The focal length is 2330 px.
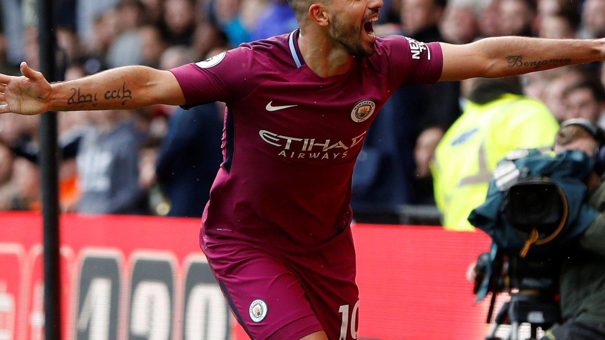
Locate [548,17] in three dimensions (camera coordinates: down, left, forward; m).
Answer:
(-1.20, -1.94, 18.28)

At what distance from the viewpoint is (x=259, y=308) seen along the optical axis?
1021 cm

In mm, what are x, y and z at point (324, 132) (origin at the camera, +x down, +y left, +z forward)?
(-166, -95, 10182)

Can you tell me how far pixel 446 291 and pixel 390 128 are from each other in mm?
4477

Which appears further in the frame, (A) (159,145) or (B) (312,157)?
(A) (159,145)

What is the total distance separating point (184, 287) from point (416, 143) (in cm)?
306

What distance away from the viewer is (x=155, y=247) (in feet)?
56.2

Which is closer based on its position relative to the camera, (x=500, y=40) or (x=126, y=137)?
(x=500, y=40)

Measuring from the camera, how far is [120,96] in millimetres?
9460

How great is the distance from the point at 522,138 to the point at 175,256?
348 cm

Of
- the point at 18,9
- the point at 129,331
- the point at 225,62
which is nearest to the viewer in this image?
the point at 225,62

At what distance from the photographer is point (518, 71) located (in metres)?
10.5

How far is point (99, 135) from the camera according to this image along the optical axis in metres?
22.0

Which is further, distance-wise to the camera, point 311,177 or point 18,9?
point 18,9

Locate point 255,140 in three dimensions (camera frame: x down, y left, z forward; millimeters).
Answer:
(-129, 209, 10306)

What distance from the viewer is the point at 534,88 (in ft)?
59.4

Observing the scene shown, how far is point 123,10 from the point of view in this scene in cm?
2588

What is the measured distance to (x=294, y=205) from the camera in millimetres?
10588

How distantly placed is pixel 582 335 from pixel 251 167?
179cm

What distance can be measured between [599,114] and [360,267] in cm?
264

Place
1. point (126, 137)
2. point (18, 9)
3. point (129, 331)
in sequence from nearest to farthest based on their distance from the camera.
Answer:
point (129, 331) → point (126, 137) → point (18, 9)

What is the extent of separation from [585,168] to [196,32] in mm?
13032

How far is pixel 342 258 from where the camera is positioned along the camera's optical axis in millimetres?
11066
